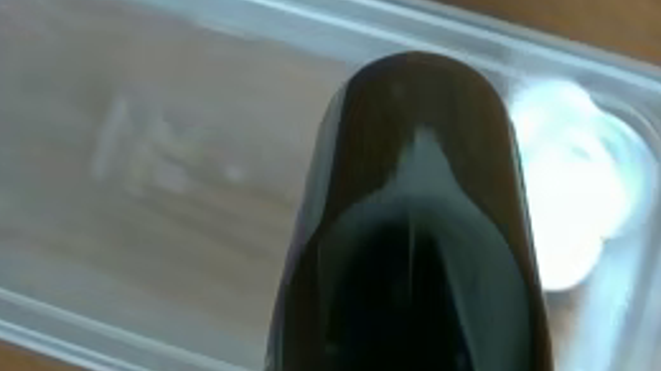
Checking point (593, 346) against point (49, 57), the farther from the camera turns out to be point (49, 57).
The vector from point (49, 57) to point (580, 39) has a length of 9.0 in.
Point (67, 29) lies at roughly 14.3 in from the camera.
Of point (563, 77) and point (100, 288), nearest the camera position is point (563, 77).
